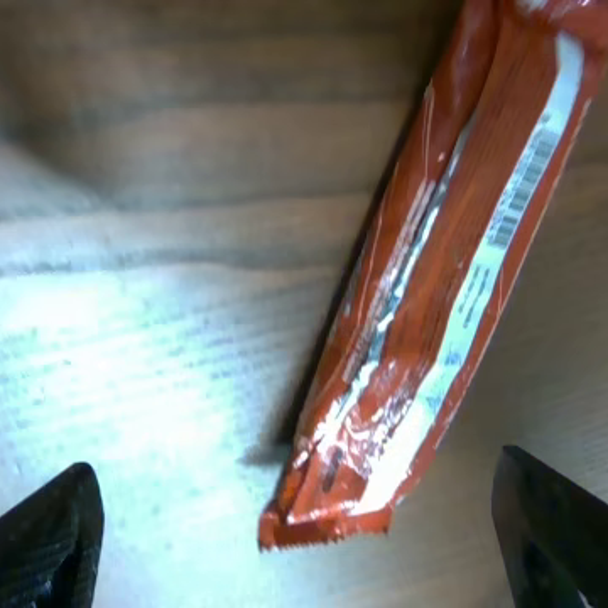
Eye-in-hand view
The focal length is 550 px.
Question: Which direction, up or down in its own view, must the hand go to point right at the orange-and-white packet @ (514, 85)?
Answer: up

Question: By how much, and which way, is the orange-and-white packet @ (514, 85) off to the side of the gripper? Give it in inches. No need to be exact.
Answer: right 2 inches

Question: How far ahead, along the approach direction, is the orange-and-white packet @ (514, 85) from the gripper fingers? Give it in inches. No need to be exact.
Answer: 3 inches

